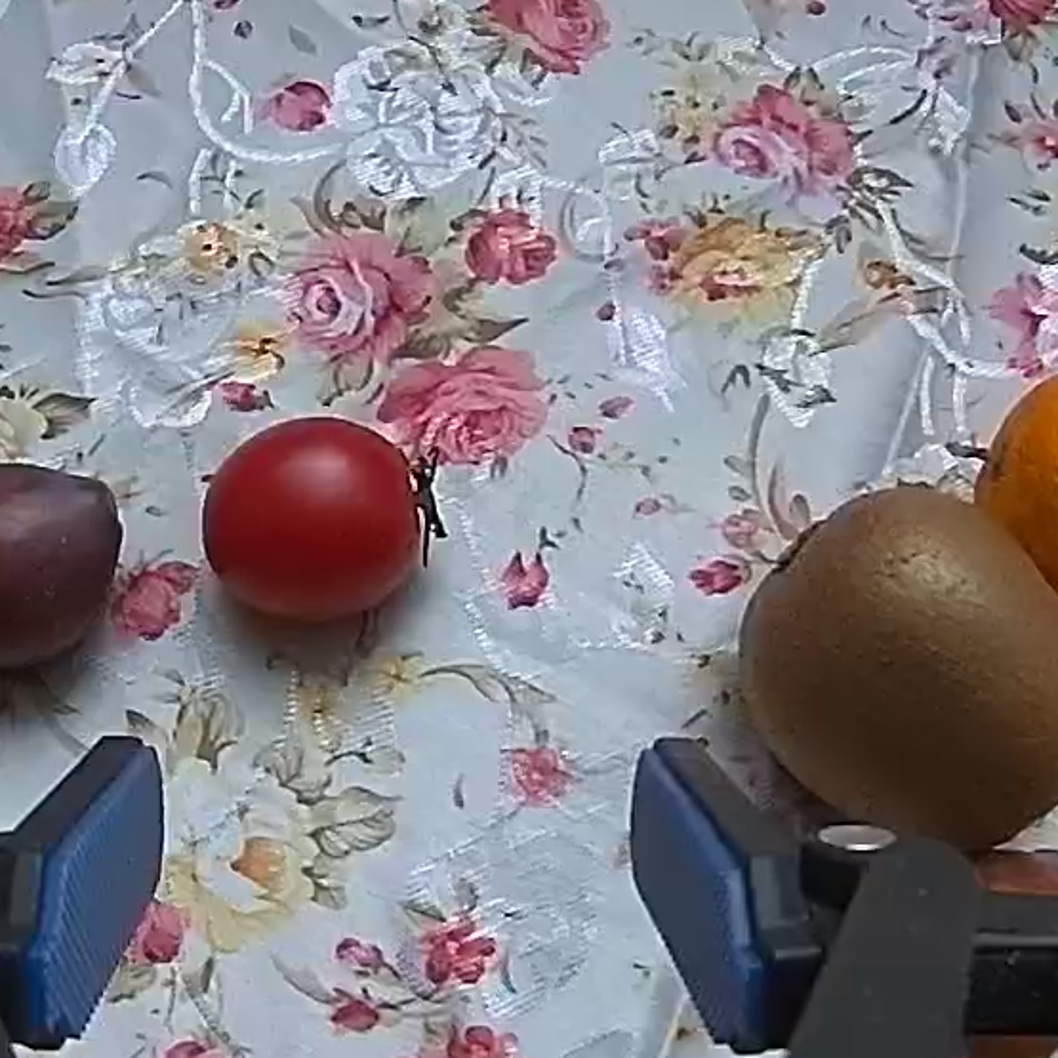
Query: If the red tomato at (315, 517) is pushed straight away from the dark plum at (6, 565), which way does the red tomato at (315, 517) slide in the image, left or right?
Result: Right
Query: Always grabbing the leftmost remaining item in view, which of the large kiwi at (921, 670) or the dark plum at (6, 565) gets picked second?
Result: The large kiwi
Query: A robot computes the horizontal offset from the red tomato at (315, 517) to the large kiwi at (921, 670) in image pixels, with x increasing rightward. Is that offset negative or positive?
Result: Positive
